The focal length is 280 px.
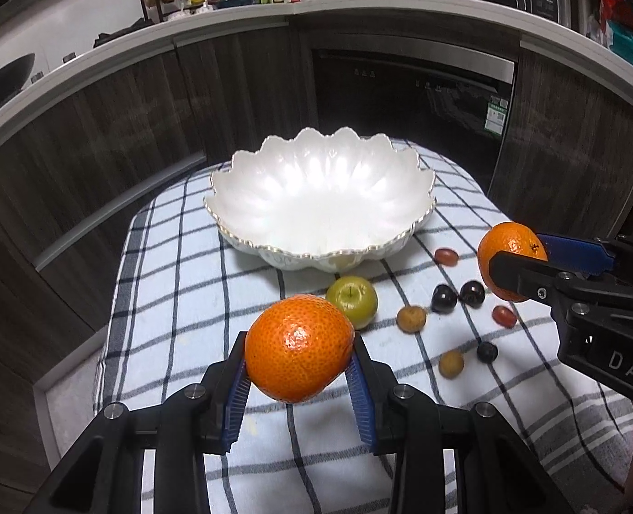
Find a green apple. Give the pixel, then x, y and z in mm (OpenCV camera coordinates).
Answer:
(354, 300), at (33, 36, 234)

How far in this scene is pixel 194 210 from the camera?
40.4 centimetres

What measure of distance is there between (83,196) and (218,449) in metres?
0.731

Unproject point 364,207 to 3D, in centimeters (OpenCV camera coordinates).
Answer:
(6.5, -6.7, 37.7)

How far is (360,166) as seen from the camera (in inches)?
16.45

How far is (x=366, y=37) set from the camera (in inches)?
21.50

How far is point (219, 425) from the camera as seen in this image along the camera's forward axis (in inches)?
2.47

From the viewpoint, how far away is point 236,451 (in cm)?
17.6

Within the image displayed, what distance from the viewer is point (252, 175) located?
15.57 inches

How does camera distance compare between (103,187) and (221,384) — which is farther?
(103,187)

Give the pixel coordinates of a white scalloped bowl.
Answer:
(255, 195)

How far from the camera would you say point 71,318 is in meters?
0.595

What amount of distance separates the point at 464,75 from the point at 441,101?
3.77 inches

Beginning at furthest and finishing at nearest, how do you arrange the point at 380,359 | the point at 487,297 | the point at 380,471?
1. the point at 487,297
2. the point at 380,359
3. the point at 380,471

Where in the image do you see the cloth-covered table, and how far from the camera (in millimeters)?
(174, 276), 312 millimeters

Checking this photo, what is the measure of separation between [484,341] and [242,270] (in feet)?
0.881

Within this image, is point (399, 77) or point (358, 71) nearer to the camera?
point (399, 77)

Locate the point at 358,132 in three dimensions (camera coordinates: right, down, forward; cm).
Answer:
(13.0, -38.0, 79.1)

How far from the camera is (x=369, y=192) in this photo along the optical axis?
1.309 ft

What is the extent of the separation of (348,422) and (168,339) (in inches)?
7.64
